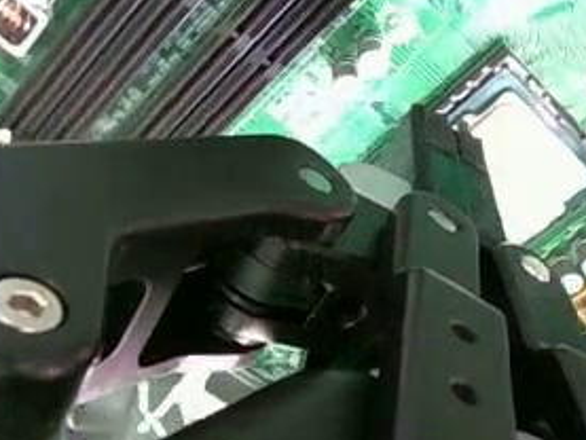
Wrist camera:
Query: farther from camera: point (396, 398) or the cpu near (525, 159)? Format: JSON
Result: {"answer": "cpu near (525, 159)"}
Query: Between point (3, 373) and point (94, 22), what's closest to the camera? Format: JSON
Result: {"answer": "point (3, 373)"}
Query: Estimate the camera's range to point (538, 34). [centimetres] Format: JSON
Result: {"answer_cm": 17.4}
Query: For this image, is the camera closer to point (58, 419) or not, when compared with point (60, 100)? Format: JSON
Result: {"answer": true}
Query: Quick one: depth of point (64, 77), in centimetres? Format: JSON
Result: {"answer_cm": 18.0}
